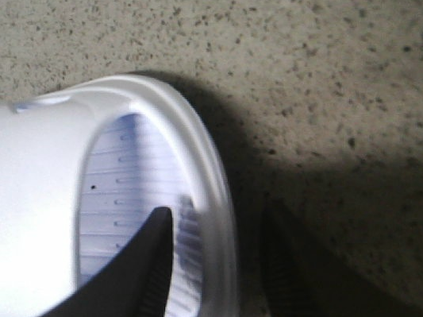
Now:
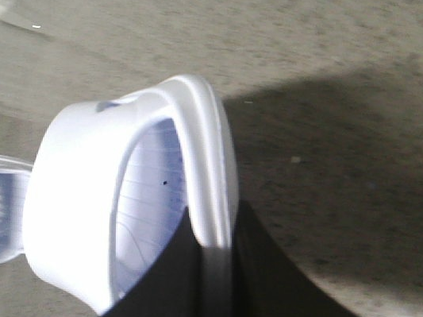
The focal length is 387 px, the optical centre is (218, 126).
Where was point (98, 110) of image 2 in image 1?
moved
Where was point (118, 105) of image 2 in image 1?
moved
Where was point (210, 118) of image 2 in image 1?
moved
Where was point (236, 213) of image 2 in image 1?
on the gripper
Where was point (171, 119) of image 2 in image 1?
moved
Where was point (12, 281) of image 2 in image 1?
out of view
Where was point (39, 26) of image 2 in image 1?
out of view
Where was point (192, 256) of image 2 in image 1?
on the gripper
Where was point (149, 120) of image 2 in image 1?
moved
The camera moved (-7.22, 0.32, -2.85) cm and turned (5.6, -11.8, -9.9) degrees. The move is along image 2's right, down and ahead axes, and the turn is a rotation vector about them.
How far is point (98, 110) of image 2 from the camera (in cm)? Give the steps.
In image 1: it moved, so can't triangulate
Depth ≈ 16.1 cm
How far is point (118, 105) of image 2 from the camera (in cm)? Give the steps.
In image 1: it moved, so can't triangulate
Depth ≈ 15.5 cm
